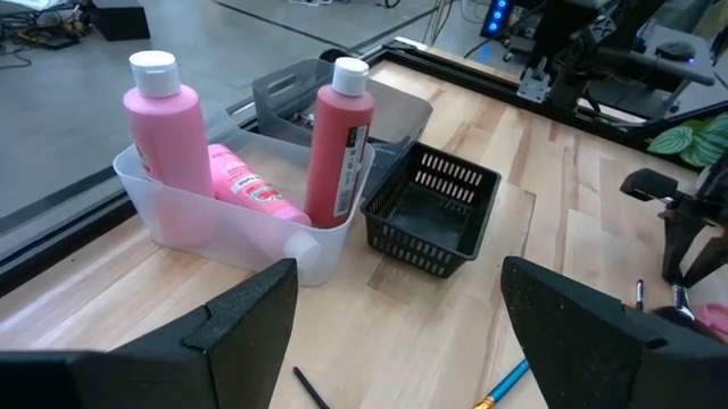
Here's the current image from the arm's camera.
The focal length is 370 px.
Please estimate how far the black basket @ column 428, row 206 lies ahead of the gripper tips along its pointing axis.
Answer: 31.2 cm
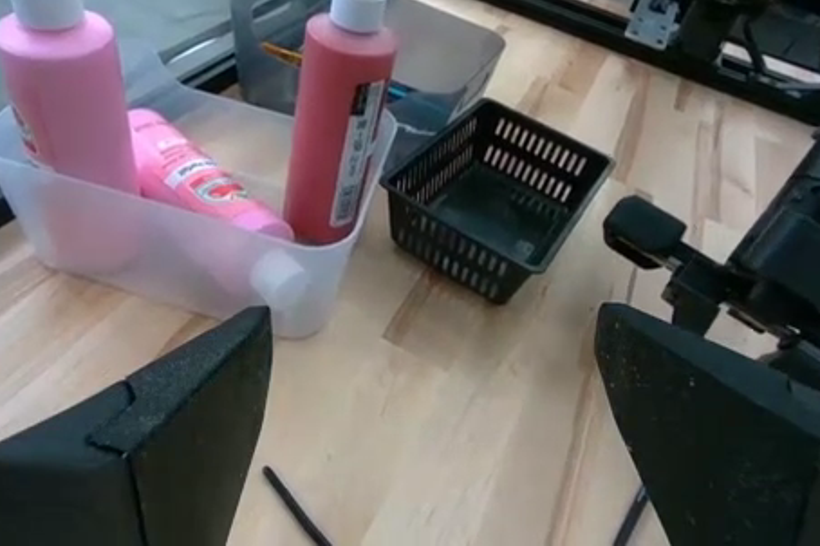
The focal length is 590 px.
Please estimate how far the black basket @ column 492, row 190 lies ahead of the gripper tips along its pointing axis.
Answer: 33.3 cm
